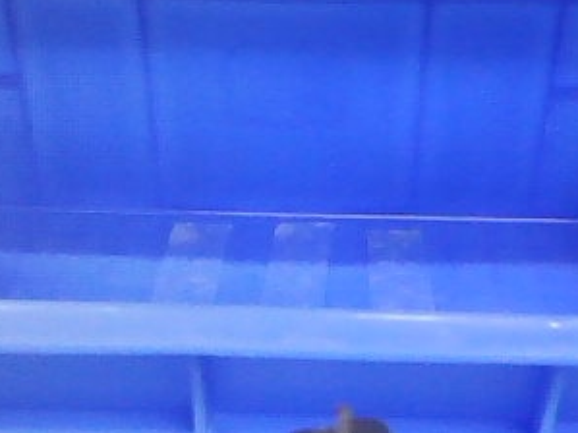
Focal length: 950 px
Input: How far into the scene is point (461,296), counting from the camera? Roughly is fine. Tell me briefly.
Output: From where the picture was taken, point (461,296) is about 46 centimeters away.
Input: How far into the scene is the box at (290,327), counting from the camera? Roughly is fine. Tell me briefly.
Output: From where the picture was taken, the box at (290,327) is about 18 centimeters away.
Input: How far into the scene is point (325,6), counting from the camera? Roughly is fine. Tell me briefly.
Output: From where the picture was taken, point (325,6) is about 46 centimeters away.
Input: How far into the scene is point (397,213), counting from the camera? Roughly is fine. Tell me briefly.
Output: From where the picture was taken, point (397,213) is about 51 centimeters away.
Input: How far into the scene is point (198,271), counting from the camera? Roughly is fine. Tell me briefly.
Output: From where the picture was taken, point (198,271) is about 48 centimeters away.
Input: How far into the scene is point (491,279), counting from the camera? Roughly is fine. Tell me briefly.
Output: From where the picture was taken, point (491,279) is about 47 centimeters away.
